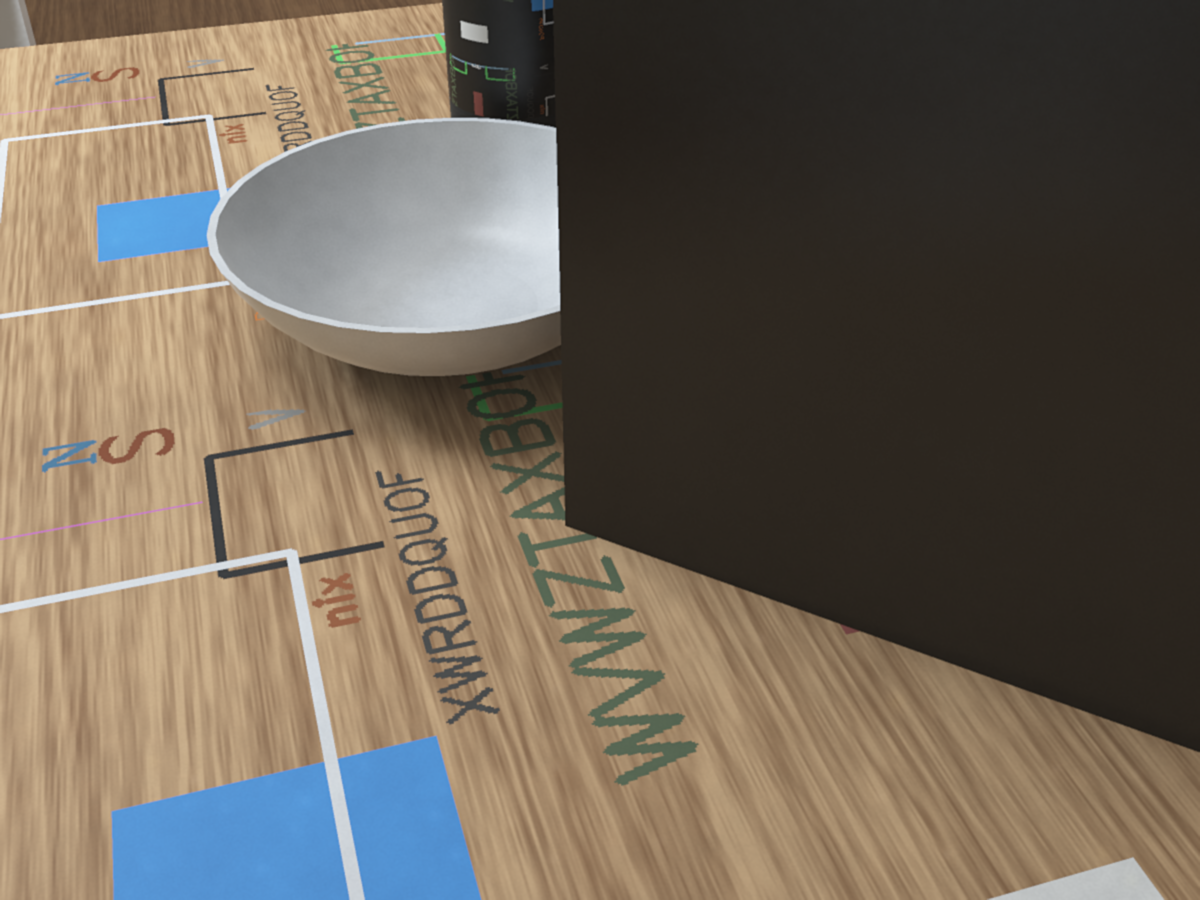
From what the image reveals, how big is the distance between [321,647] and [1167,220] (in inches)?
9.60

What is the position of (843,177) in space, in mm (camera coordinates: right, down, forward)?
(56, -63, 311)

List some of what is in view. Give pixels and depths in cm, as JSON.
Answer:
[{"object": "bowl", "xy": [403, 244], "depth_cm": 55.3}]

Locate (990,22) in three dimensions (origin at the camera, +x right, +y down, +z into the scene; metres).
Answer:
(0.080, -0.087, 0.276)

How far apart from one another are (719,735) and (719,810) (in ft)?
0.079

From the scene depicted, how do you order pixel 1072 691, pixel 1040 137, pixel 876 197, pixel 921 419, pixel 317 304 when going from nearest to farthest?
pixel 1040 137, pixel 876 197, pixel 921 419, pixel 1072 691, pixel 317 304

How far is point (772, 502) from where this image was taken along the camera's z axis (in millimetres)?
376

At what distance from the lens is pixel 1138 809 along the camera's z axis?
1.103 feet

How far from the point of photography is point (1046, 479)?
1.078 ft

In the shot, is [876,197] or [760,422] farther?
[760,422]

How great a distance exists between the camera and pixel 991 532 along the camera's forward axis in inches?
13.58

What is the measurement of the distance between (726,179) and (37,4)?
283.2cm

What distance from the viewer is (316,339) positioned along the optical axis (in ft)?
1.464

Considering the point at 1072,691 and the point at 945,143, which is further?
the point at 1072,691

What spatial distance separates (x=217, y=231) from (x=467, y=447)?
0.408ft

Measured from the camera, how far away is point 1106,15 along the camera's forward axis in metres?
0.265

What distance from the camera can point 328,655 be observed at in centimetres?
37.9

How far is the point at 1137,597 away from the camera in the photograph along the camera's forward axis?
0.334 meters
